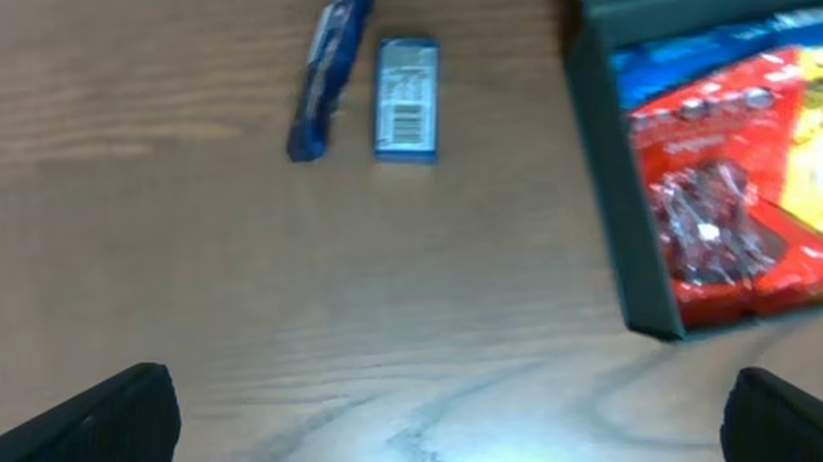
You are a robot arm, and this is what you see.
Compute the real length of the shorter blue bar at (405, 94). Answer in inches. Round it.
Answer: 3 in
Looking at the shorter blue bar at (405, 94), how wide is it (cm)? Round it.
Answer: 4 cm
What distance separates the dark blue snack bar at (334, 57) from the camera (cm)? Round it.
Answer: 38 cm
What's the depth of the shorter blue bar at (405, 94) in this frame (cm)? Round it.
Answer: 38 cm
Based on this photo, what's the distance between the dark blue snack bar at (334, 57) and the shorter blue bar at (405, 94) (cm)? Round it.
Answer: 5 cm
